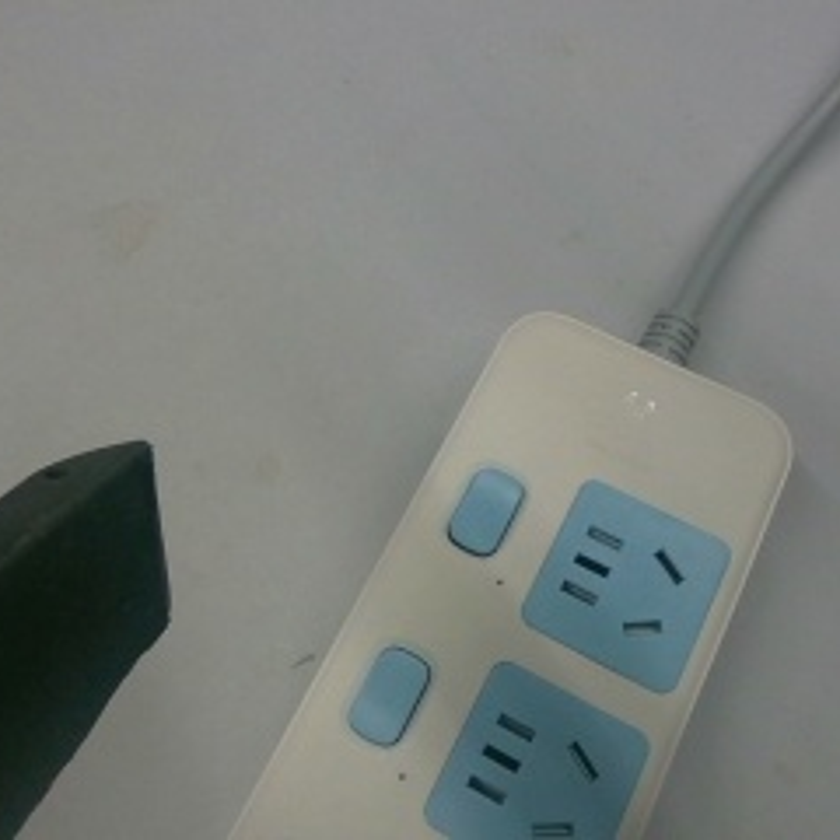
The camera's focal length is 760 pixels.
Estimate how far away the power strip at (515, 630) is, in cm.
15.1
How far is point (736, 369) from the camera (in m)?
0.197
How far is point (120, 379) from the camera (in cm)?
20.5
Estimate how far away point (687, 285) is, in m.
0.196
